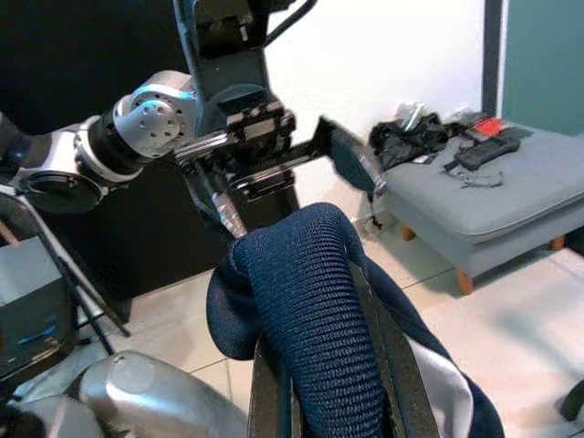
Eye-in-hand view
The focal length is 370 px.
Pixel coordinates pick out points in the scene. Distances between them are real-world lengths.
Find the distance between point <495, 110> and point <50, 323>.
Answer: 1535 millimeters
Find the distance between point <507, 57> and point <428, 420>.
Answer: 1472 millimeters
Find the distance between point <221, 141> and point <482, 255>.
Answer: 928 millimeters
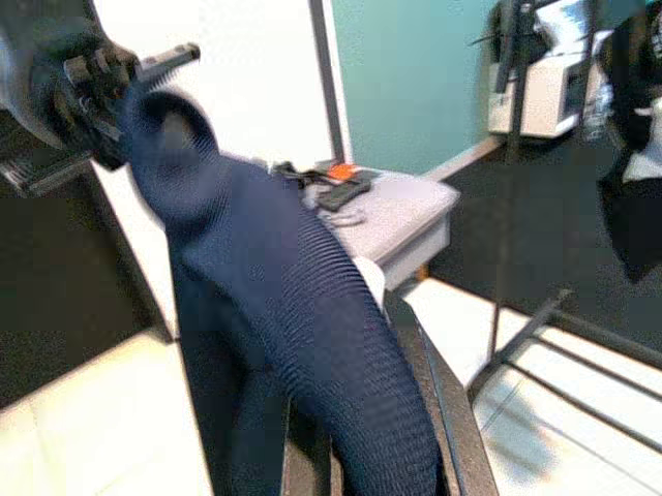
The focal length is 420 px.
Find the distance between point <490, 421> and point <409, 430>.
Answer: 1003 millimeters
Find the distance between point <640, 357> and point <498, 313>.
Answer: 472 millimeters
Find the distance between point <206, 26> and point <339, 469>.
Answer: 1214 millimeters
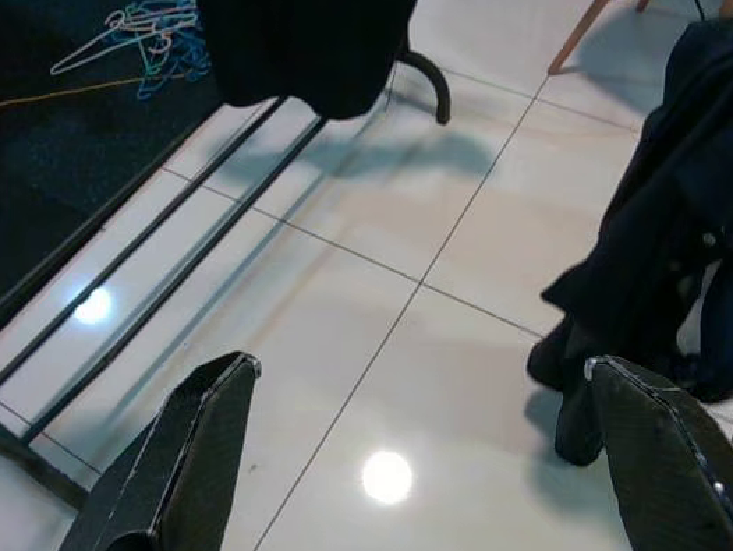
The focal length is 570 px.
Find the distance between point <131, 180> and point <422, 228>.
Answer: 609 millimeters
Find the distance between point <329, 175> and point <180, 462>.
Answer: 1108 millimeters
Find the distance between point <174, 336> and point <489, 296>.
Answer: 545 millimeters
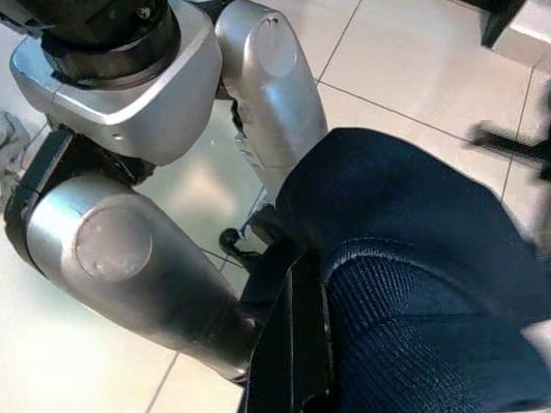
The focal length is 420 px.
Find the distance between point <313, 321> and point <381, 281>.
Answer: 15 millimeters
Find the distance between point <94, 265> and point <375, 345>.
Answer: 236 millimeters
Find the distance between point <137, 201> and point <166, 369>.
Answer: 639 millimeters
